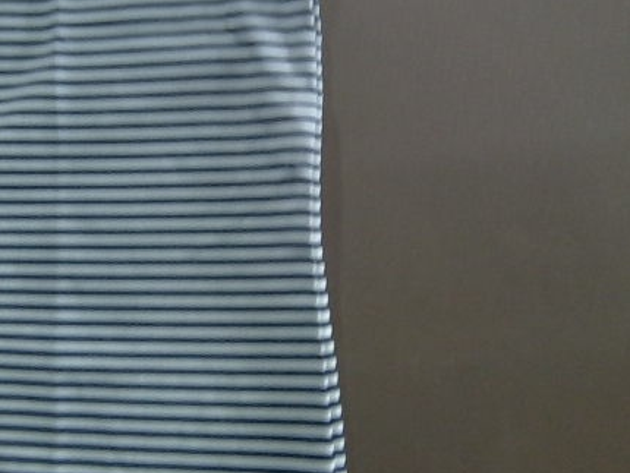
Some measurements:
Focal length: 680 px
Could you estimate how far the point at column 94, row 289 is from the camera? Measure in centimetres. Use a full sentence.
The depth of the point at column 94, row 289 is 28.1 centimetres.
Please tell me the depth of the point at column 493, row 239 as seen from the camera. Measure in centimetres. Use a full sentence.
In camera coordinates, the point at column 493, row 239 has a depth of 26.2 centimetres.
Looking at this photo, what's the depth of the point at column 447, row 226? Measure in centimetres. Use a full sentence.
The z-distance from the camera to the point at column 447, row 226 is 26.3 centimetres.
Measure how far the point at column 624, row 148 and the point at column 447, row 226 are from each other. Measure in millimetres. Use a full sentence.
The distance of the point at column 624, row 148 from the point at column 447, row 226 is about 72 millimetres.
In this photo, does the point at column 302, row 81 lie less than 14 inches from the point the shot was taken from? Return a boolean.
True
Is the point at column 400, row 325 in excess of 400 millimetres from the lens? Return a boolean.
False
